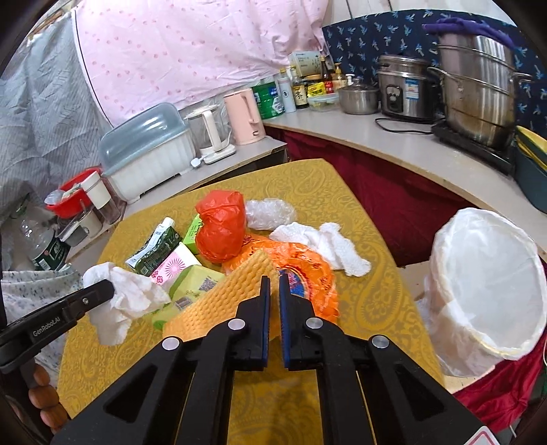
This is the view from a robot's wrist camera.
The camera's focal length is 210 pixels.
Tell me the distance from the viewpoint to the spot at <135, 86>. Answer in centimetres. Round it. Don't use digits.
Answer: Sixty-two centimetres.
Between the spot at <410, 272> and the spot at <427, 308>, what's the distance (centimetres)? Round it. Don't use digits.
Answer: Twenty-nine centimetres.
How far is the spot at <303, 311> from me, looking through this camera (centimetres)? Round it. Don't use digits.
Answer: Nine centimetres.
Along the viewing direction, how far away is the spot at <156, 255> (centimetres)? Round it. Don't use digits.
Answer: Thirty-five centimetres.
